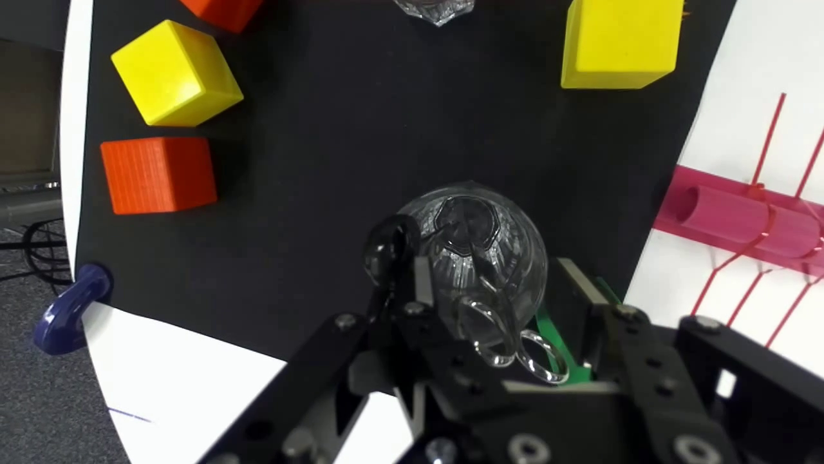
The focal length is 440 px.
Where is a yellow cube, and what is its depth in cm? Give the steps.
Pixel: (170, 63)
Opposite edges: (132, 98), (220, 52)
Size in pixels = √((220 - 132)² + (98 - 52)²) = 99 px
Actual size ≈ 6.7 cm
Distance = focal length · actual size / size in pixels = 440 · 6.7 / 99 = 29.8 cm
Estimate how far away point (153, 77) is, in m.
0.282
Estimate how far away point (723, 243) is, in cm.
28.6
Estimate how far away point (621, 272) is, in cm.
30.7
